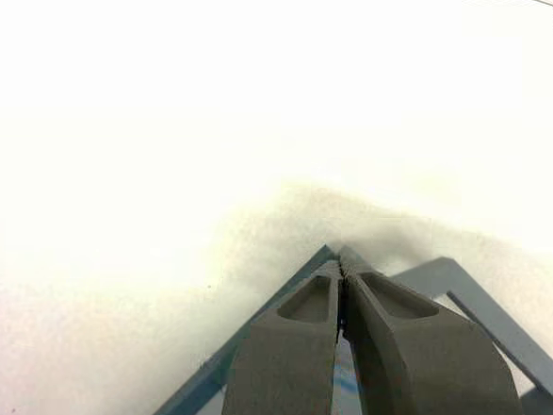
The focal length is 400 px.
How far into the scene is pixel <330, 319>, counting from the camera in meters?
0.09 m
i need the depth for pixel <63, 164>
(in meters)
0.34 m
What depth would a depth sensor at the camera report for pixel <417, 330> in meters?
0.08 m
